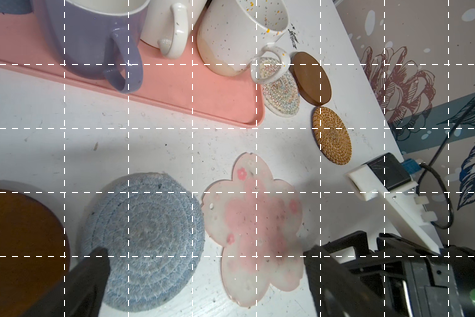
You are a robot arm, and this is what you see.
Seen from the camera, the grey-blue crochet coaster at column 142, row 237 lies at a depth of 184 mm.
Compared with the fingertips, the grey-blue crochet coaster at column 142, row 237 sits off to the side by 55 mm left.
